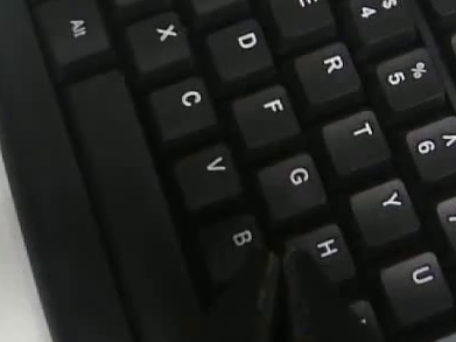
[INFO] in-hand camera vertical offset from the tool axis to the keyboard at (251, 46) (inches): up: 1.9
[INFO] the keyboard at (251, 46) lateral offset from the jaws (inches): left: 0.3
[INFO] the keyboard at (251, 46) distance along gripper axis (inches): 2.0
